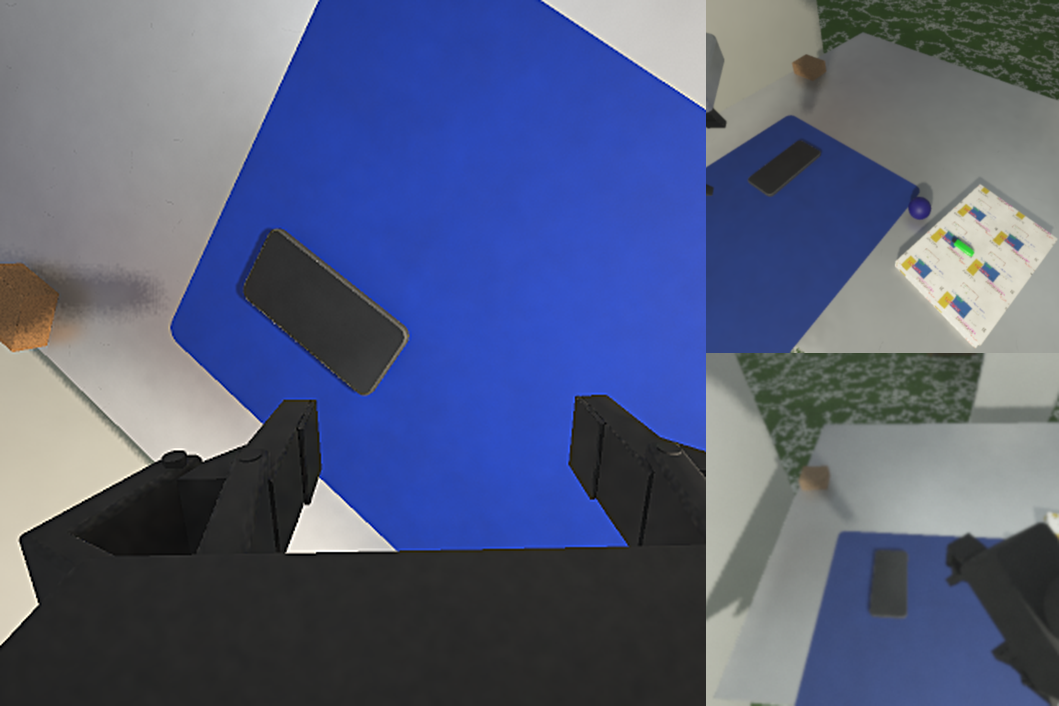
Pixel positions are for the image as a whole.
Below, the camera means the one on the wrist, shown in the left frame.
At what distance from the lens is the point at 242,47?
38.2cm

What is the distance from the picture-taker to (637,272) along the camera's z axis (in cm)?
27.7

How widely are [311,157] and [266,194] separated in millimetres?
53

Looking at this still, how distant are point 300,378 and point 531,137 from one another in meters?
0.267

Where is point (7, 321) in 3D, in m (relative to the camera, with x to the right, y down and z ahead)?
(-0.363, -0.033, 0.550)

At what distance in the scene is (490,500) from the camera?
1.185 feet

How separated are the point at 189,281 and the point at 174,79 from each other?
172 millimetres

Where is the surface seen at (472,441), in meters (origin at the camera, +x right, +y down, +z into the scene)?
(0.096, 0.071, 0.358)

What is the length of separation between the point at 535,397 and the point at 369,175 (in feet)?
0.682

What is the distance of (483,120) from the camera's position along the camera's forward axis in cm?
30.4

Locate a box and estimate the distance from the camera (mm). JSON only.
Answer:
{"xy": [17, 307], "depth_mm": 535}

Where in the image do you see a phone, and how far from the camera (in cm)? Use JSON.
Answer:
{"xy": [325, 311], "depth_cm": 38.8}

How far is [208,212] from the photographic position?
0.434 meters

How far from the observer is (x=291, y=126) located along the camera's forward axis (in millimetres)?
376

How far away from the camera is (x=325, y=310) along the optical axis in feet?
1.272

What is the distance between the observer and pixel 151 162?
1.487ft
